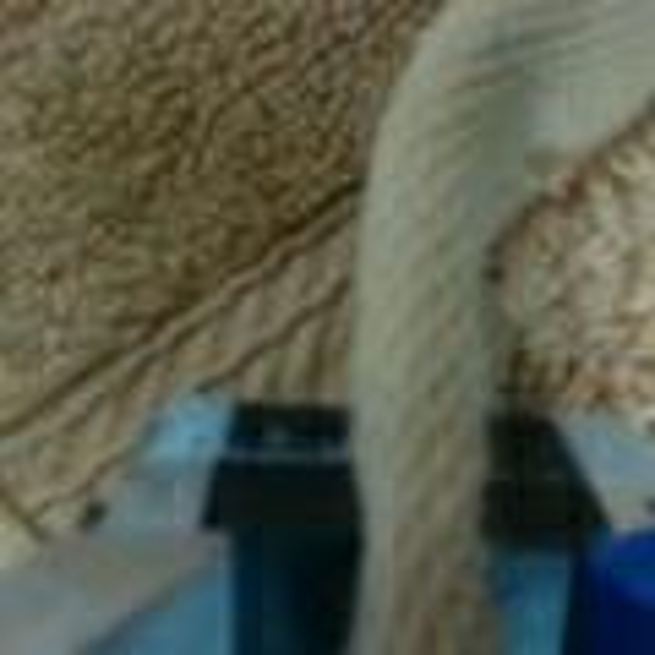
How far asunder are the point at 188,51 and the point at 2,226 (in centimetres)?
3.7

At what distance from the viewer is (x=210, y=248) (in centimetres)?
12.2

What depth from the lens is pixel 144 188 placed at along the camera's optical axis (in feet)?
0.40

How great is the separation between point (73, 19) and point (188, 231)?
1.31 inches

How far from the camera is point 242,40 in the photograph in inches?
4.69

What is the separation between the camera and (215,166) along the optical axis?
0.397ft

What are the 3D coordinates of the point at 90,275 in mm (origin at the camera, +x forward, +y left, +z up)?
(122, 39, 11)

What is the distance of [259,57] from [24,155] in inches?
1.45

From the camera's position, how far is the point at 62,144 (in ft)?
0.40

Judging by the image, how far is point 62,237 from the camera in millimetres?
122

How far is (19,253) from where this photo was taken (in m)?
0.12

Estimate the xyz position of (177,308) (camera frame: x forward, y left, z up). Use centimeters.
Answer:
(12.3, 2.6, 0.7)

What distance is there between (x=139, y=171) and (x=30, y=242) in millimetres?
19

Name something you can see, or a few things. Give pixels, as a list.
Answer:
- towel [423, 275]

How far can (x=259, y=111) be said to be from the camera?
0.12m
